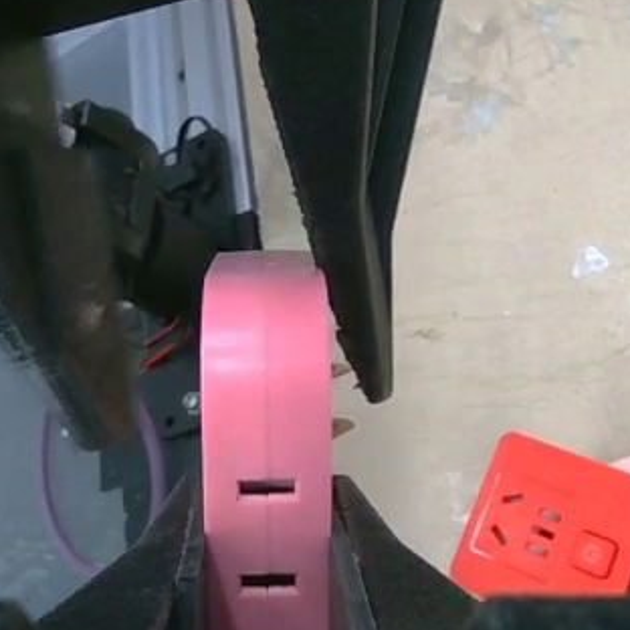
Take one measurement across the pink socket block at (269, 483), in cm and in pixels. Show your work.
Physical span: about 1.6 cm
Endpoints: (204, 485), (329, 483)
Apparent span = sqrt((329 - 204)^2 + (485 - 483)^2) = 125 px
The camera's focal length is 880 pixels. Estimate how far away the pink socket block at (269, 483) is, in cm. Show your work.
Depth = focal length * physical span / apparent span = 880 * 1.6 / 125 = 11.3 cm
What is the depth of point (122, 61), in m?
0.67
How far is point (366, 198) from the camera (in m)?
0.13
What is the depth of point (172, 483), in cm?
50.7
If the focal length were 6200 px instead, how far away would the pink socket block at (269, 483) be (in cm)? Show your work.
Depth = focal length * physical span / apparent span = 6200 * 1.6 / 125 = 79.4 cm
